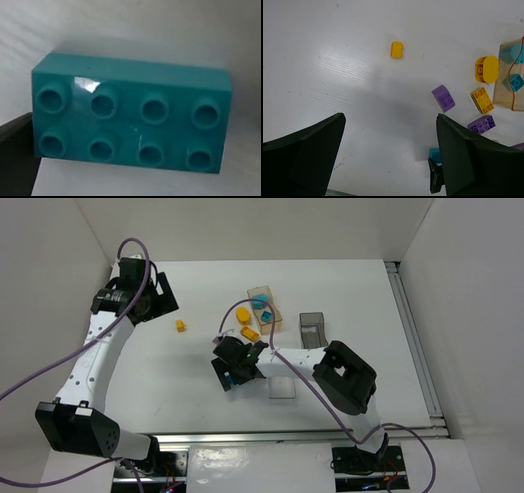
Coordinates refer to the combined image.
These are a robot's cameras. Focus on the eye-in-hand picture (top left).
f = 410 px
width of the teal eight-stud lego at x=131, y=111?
3.5 centimeters
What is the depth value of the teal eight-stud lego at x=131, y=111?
12.6 centimeters
